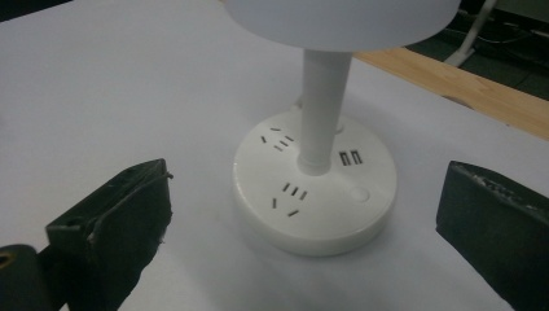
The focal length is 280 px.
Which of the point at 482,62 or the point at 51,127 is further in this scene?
the point at 482,62

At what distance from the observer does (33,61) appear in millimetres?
341

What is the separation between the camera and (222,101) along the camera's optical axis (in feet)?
0.951

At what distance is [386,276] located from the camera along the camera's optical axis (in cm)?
17.9

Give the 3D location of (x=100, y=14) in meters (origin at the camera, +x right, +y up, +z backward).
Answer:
(-0.261, 0.211, -0.420)

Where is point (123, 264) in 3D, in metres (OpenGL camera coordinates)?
(-0.035, -0.026, -0.066)

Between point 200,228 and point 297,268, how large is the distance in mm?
74

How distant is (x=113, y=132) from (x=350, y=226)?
0.227m

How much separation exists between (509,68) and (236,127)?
2012 mm

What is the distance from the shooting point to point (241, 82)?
310 millimetres

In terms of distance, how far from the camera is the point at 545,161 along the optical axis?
239 millimetres

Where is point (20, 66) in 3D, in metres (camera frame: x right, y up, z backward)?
(-0.303, 0.106, -0.334)

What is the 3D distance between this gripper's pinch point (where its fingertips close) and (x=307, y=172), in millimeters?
82

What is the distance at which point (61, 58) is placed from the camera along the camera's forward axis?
345 mm

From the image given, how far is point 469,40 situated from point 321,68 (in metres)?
1.889

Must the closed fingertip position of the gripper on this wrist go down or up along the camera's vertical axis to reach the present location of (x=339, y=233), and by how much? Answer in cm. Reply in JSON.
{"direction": "down", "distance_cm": 4.0}

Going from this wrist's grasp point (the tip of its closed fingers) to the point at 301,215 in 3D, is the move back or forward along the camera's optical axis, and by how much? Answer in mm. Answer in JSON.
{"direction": "forward", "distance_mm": 62}

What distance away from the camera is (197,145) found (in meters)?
0.251

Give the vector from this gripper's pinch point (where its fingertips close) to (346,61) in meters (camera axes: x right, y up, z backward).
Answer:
(0.025, 0.050, -0.018)

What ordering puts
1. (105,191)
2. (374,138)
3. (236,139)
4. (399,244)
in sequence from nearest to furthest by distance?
1. (105,191)
2. (399,244)
3. (374,138)
4. (236,139)

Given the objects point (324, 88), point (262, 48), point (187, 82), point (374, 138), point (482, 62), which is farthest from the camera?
point (482, 62)

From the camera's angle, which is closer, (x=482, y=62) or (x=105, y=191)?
(x=105, y=191)

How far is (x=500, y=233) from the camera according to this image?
68 millimetres

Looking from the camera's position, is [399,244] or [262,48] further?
[262,48]

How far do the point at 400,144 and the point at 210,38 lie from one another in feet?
0.899

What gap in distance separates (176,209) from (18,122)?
7.90 inches

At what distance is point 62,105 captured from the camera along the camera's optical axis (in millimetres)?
289
